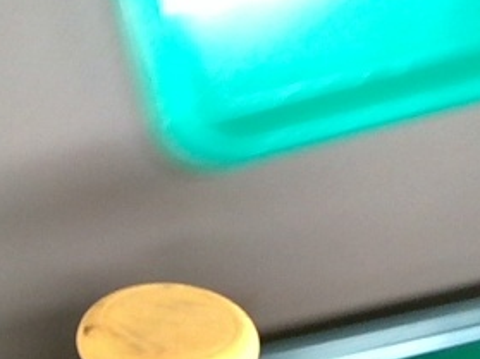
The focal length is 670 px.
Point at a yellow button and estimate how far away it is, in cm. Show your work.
Pixel: (166, 342)
Edges: (78, 344), (258, 344)
Size in pixels = 258 - 78 = 180 px
Real size ≈ 3.9 cm
Distance = focal length · real size / size in pixels = 670 · 3.9 / 180 = 14.5 cm
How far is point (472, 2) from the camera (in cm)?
29.0
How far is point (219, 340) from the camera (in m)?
0.14
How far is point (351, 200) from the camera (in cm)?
30.3
